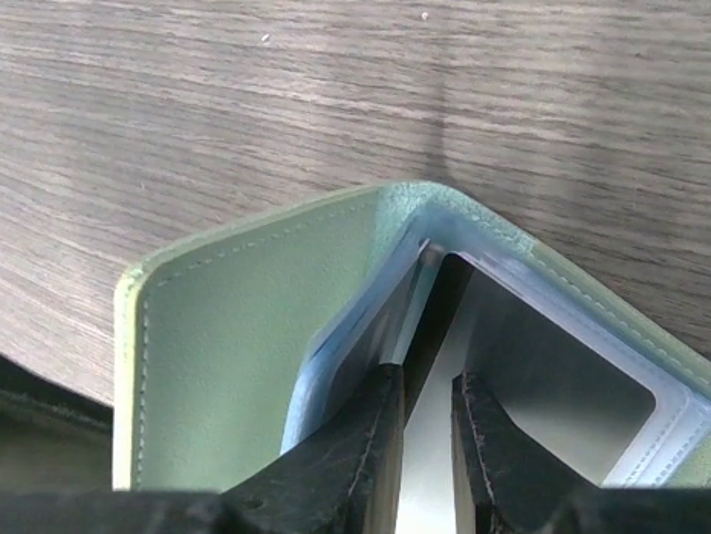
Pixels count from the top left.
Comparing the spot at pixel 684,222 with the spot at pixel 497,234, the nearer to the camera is the spot at pixel 684,222.
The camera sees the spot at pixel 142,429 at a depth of 4 inches.
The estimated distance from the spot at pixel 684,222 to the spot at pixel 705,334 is 1 inch.
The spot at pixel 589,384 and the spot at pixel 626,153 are 2 inches apart.
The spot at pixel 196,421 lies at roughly 5 inches from the camera.
